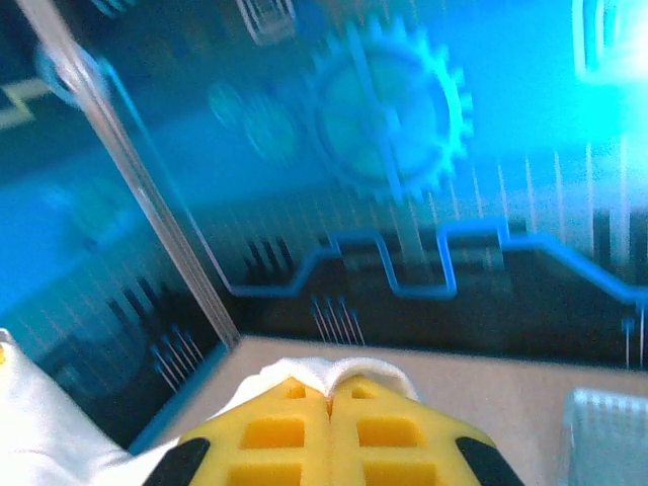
- What's the straight distance from the spot at [180, 383] over to the gear seen at [390, 111]? Report lengths in cm. Reply in plain English.
- approx 83.9 cm
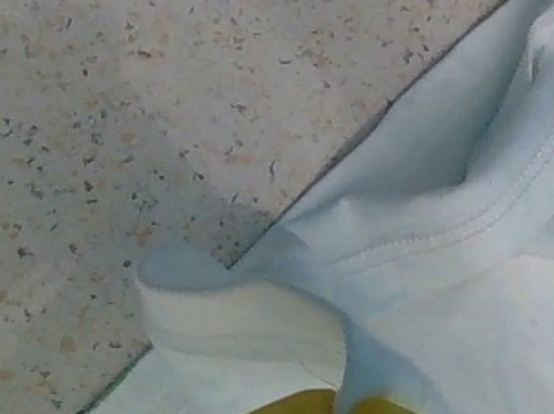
- What's the straight distance from the spot at [457, 196] over to the spot at [283, 169]? Report lengths in cm. Reply in plain English.
- approx 5.1 cm
